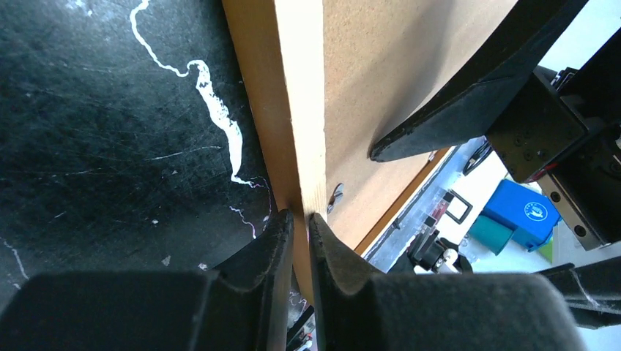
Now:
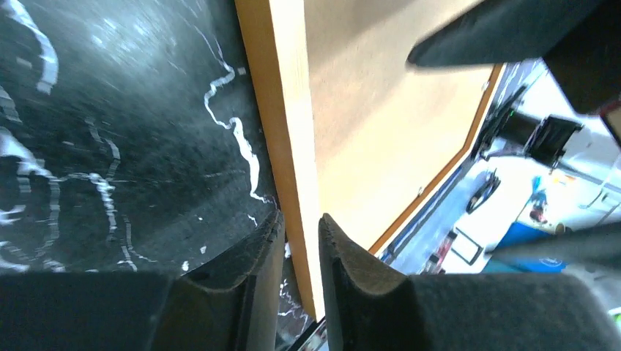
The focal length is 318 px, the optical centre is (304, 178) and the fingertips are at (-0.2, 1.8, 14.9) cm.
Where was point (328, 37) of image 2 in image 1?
out of view
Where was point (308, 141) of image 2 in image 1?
[316, 101]
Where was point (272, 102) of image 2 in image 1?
[257, 34]
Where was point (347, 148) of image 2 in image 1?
[361, 108]
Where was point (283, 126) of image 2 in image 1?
[277, 76]
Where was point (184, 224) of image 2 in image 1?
[129, 233]
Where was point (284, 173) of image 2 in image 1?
[279, 148]
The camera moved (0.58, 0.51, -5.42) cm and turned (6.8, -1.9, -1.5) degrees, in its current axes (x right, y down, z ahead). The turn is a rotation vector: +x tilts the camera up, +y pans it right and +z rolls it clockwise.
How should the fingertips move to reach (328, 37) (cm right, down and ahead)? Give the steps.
In image 1: out of view, so can't triangulate
Estimated depth: about 14.9 cm
Right of the camera = (x - centre x) * depth / focal length = (328 - 304) * 14.9 / 318 = 1.1 cm
Down from the camera = (y - centre y) * depth / focal length = (37 - 178) * 14.9 / 318 = -6.6 cm
Offset = (right, down, depth) - fingertips = (1.1, -6.6, 14.9) - (-0.2, 1.8, 14.9) = (1.3, -8.4, 0.0) cm
Is that point where the fingertips would close? no
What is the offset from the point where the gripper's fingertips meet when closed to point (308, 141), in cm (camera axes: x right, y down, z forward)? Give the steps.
In image 1: (316, 101)
Lens distortion: small
Without the rotation = (316, 101) rotated by (-6.8, 1.9, 1.5) degrees = (328, 140)
Shift in x = 328 - 308 = 20 px
Pixels from centre = 328 - 304 = 24 px
Depth = (focal length * move right - pixels from centre * move ahead) / shift = (318 * 0.58 - 24 * (-5.42)) / 20 = (184.44 - (-130.08)) / 20 = 314.52 / 20 = 15.7 cm
Right of the camera = (x - centre x) * depth / focal length = (308 - 304) * 15.7 / 318 = 0.2 cm
Down from the camera = (y - centre y) * depth / focal length = (141 - 178) * 15.7 / 318 = -1.8 cm
Offset = (right, down, depth) - fingertips = (0.2, -1.8, 15.7) - (-0.2, 1.8, 14.9) = (0.4, -3.6, 0.8) cm
Is that point where the fingertips would close? no
